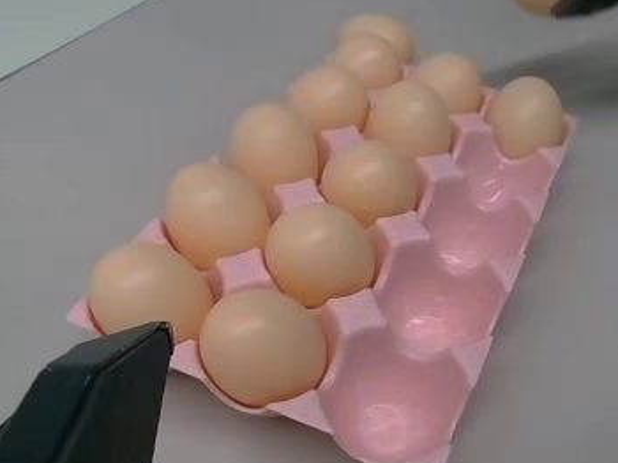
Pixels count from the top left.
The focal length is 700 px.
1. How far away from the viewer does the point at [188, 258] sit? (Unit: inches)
10.2 inches.
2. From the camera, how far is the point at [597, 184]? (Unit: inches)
13.9 inches.
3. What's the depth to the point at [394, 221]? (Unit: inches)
10.4 inches.
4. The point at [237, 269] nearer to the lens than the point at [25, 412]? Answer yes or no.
No.
